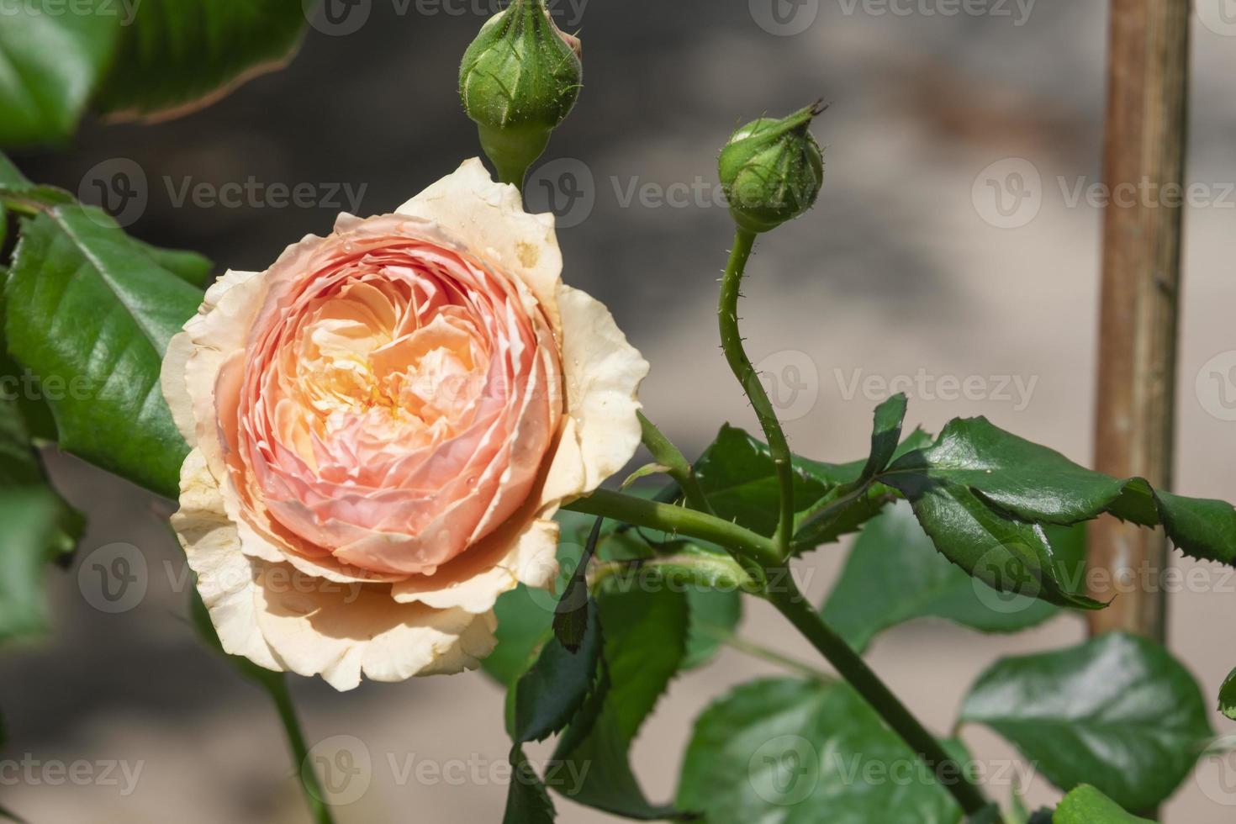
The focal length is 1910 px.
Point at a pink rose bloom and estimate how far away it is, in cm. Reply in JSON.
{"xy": [392, 432], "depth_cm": 27.6}
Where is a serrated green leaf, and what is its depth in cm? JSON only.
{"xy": [1099, 716], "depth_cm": 41.0}
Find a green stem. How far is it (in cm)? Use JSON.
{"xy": [754, 384], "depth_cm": 29.2}
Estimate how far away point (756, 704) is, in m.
0.431
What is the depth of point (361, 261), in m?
0.284
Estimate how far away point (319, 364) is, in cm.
28.6
